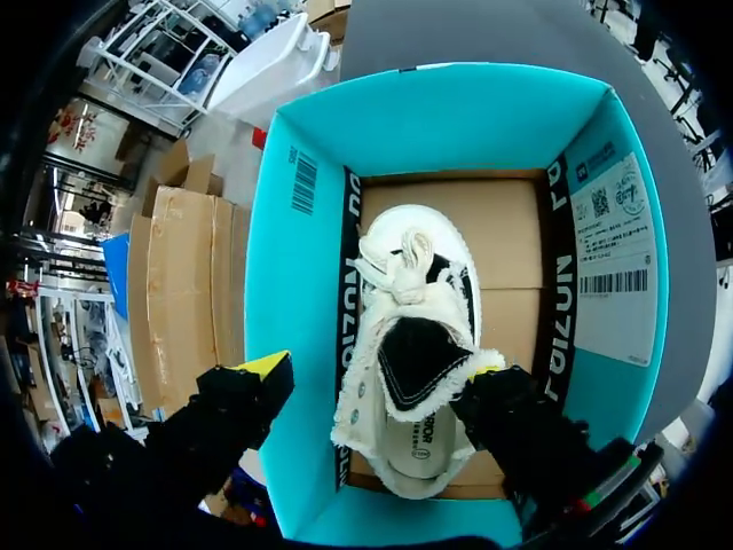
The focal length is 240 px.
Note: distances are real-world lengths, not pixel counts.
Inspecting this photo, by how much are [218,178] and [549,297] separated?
1.890 m

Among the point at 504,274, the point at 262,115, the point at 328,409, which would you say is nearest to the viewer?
the point at 328,409

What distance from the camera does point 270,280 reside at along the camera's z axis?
12.9 centimetres

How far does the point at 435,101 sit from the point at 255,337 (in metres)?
0.169

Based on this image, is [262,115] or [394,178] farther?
[262,115]

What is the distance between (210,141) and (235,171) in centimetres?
75.6

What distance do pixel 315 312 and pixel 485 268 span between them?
0.151 m

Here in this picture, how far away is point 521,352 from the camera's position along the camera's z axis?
18.3cm

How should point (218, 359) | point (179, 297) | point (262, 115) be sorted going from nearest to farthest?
1. point (179, 297)
2. point (218, 359)
3. point (262, 115)

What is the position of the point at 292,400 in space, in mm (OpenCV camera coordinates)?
(-50, 86, 137)

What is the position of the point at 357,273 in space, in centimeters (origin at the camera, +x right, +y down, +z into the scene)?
(-1.0, 0.3, 21.3)

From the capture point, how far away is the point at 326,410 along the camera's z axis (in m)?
0.167

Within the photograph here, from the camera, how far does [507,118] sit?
11.5 cm

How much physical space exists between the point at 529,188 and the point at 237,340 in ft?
1.744

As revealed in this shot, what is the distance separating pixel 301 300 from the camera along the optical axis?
0.151 m

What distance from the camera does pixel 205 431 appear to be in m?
0.046

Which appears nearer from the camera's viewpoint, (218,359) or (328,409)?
(328,409)

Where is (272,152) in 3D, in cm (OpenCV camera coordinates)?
(-5.8, -7.0, 12.5)

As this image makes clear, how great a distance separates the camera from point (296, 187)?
145 millimetres

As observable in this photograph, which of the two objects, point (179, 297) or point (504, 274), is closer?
point (504, 274)

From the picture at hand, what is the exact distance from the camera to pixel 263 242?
0.408 ft

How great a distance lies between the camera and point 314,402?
0.509 feet
